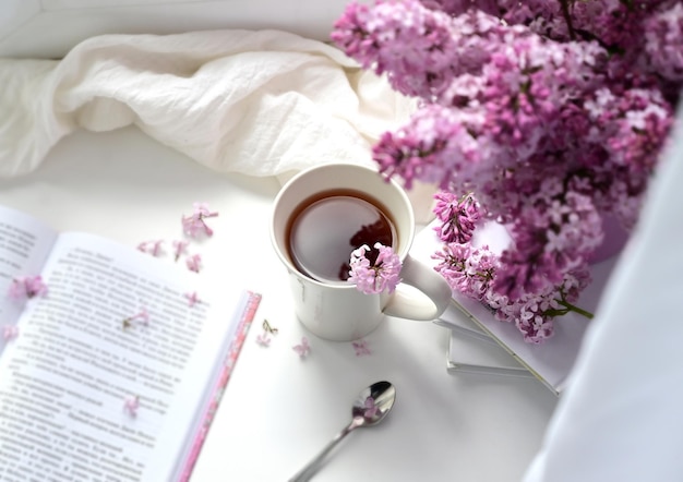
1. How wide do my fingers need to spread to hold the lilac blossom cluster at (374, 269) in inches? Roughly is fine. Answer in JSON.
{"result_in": 1}
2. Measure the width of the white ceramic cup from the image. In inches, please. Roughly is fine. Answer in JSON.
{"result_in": 3}
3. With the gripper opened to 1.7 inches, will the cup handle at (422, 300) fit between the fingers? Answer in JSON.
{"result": true}
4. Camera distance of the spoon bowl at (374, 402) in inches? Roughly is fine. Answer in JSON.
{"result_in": 29}
